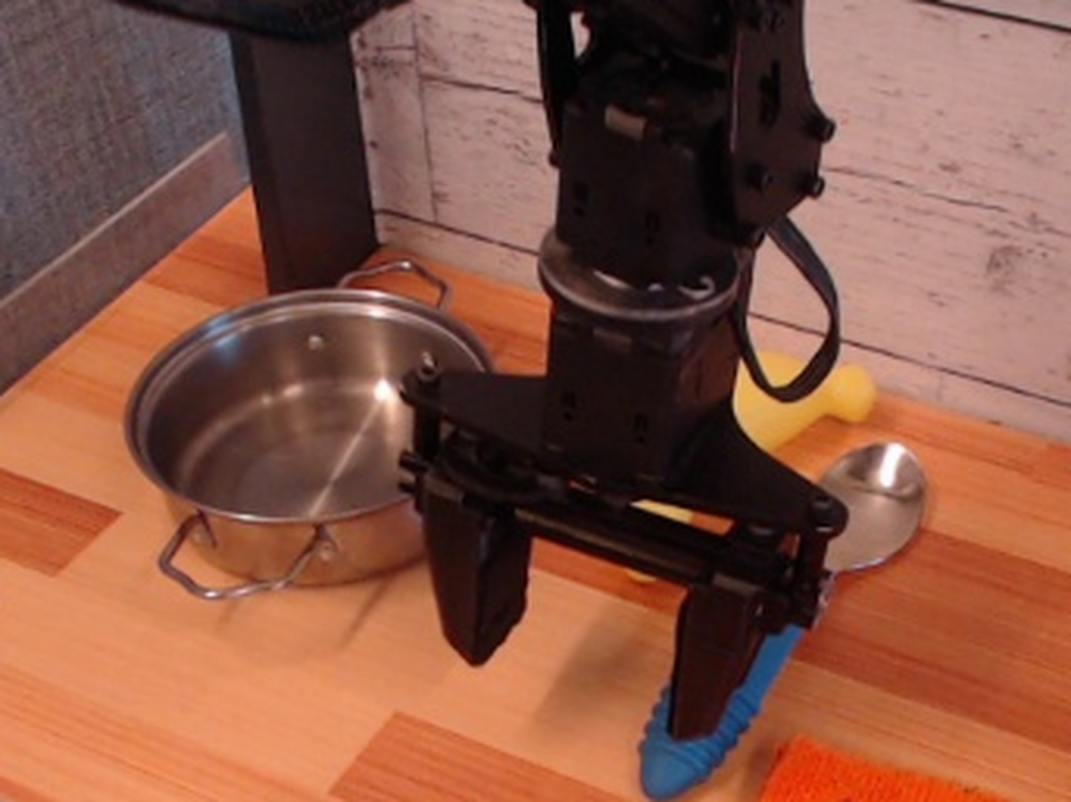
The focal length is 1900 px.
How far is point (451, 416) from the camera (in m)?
0.409
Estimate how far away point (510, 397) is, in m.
0.414
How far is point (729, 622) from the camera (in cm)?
40.2
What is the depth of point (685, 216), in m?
0.353
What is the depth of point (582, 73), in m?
0.364
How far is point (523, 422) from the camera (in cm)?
40.7
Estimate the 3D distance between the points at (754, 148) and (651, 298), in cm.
3.5
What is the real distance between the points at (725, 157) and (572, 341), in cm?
5.4
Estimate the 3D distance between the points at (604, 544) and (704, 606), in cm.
2.9
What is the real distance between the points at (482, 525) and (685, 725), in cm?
6.4
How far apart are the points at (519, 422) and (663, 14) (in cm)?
11.7
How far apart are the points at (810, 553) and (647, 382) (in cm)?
5.1
